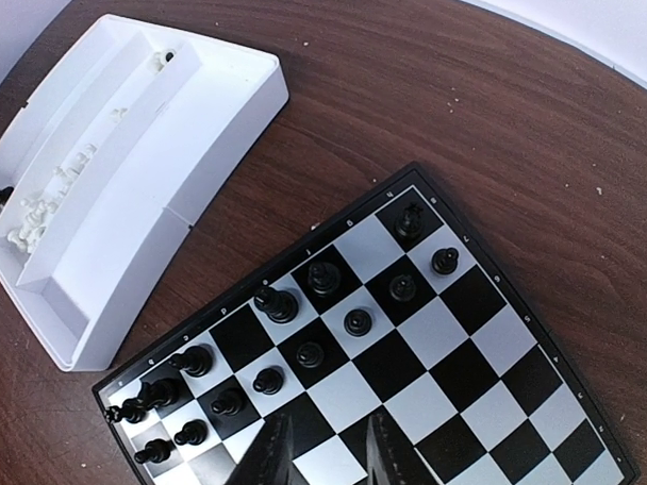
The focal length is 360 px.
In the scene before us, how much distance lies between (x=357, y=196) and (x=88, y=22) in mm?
474

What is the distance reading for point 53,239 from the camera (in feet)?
0.818

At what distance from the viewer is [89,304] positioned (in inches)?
9.55

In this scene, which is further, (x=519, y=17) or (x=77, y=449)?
(x=519, y=17)

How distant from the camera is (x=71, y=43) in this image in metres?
0.365

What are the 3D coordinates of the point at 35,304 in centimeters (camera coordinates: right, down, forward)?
(-23.8, 5.2, 23.0)

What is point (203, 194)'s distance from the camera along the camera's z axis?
244 millimetres

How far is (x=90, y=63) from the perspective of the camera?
1.058ft

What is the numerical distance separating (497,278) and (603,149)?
16.8 cm

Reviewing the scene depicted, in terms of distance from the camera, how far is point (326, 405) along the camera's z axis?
0.630 ft

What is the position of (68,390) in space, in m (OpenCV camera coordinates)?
(-0.208, 0.121, 0.226)

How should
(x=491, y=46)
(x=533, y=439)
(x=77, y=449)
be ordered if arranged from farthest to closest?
(x=491, y=46) → (x=77, y=449) → (x=533, y=439)

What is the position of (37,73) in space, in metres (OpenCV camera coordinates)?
(-0.403, -0.237, 0.359)

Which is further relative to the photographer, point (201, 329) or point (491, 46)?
point (491, 46)

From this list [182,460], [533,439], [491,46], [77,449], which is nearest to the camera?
[533,439]

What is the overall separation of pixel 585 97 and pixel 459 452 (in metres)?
0.309

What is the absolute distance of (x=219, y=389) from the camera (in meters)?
0.201

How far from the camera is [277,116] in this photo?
0.273 metres

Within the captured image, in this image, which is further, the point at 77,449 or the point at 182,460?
the point at 77,449

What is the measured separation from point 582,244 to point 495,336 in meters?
0.105

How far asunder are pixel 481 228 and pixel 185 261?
0.207 metres

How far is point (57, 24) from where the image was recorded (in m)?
0.395

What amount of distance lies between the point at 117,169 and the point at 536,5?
1.471 feet
